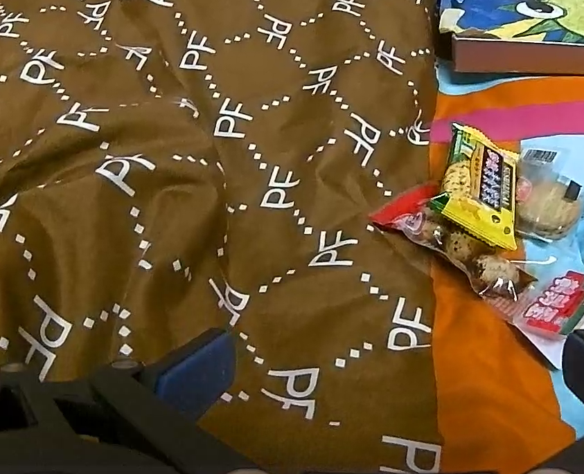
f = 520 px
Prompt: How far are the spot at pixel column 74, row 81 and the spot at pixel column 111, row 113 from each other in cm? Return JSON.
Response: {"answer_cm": 4.9}

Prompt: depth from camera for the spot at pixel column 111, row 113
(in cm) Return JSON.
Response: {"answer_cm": 28.3}

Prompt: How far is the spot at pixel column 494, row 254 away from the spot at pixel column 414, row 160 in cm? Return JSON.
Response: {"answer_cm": 11.6}

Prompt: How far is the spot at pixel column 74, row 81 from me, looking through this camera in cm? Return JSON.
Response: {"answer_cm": 30.2}

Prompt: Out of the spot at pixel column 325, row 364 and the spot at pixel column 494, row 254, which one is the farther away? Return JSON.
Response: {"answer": "spot at pixel column 494, row 254"}

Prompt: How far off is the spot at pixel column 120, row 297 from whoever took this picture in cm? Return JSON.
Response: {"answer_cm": 23.6}

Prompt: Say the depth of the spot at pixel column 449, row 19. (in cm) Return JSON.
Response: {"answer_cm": 39.8}

